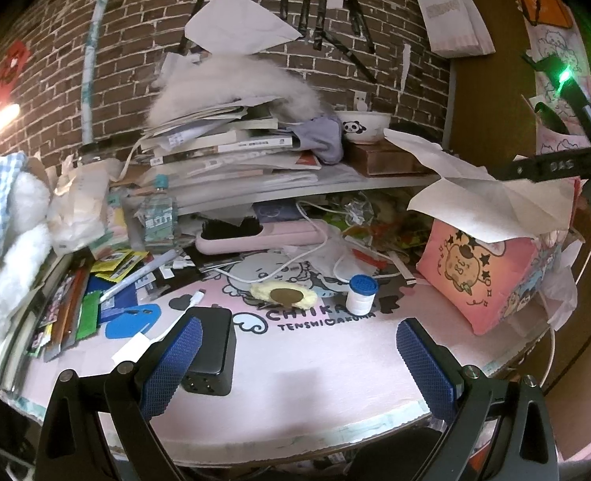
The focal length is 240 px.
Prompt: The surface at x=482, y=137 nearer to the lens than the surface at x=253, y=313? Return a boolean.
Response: False

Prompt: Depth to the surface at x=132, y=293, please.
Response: The camera's distance to the surface at x=132, y=293 comes out to 241 millimetres.

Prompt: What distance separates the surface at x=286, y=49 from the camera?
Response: The surface at x=286, y=49 is at a depth of 522 millimetres.

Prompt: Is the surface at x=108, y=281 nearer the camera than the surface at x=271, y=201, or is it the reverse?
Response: The surface at x=108, y=281 and the surface at x=271, y=201 differ in depth, and the closer of them is the surface at x=108, y=281.

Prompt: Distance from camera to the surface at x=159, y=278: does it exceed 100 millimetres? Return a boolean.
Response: True

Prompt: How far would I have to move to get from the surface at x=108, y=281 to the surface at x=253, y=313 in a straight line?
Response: Straight-line distance, the surface at x=108, y=281 to the surface at x=253, y=313: 205 millimetres.

